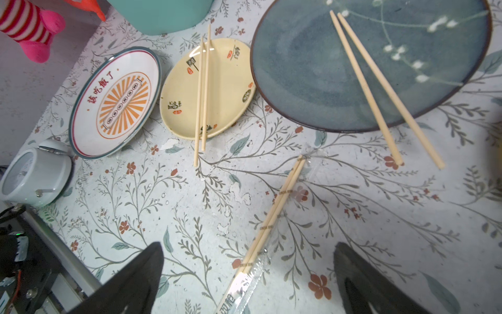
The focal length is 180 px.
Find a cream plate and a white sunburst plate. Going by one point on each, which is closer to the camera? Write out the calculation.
Cream plate: at (232, 87), depth ≈ 24.6 cm
White sunburst plate: at (105, 123), depth ≈ 31.0 cm
Comparison: 24.6 < 31.0
Closer: cream plate
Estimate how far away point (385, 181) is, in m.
0.16
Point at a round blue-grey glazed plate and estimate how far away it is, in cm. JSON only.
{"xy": [426, 39], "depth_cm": 17.8}
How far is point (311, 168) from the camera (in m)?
0.18
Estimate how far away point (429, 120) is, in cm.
16.5
